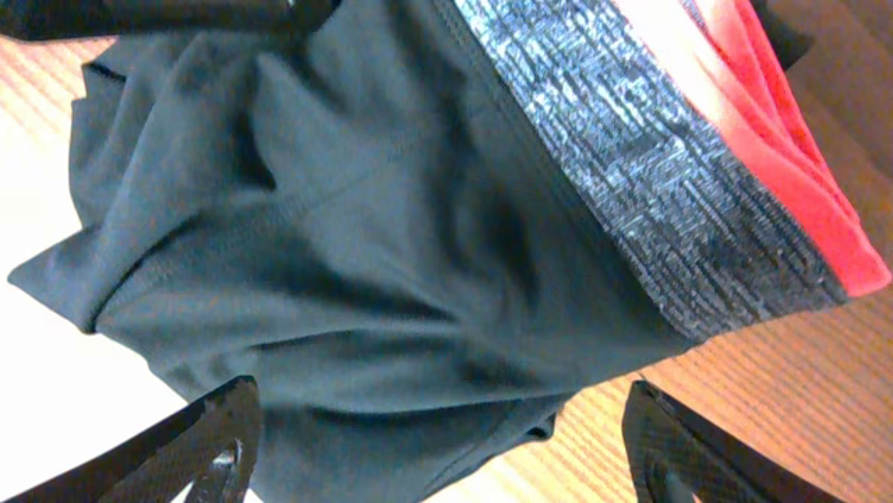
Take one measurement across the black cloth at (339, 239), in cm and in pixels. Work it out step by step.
Physical span: about 17.2 cm
Edges: (154, 372), (521, 111)
Span in the image = sqrt((521 - 154)^2 + (372 - 111)^2) = 450 px
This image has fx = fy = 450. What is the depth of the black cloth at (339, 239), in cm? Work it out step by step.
Depth = focal length * physical span / span in the image = 450 * 17.2 / 450 = 17.2 cm
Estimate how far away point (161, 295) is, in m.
0.164
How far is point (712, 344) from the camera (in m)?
0.172
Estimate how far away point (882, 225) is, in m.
0.160
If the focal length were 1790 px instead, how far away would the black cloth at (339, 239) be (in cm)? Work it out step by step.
Depth = focal length * physical span / span in the image = 1790 * 17.2 / 450 = 68.4 cm
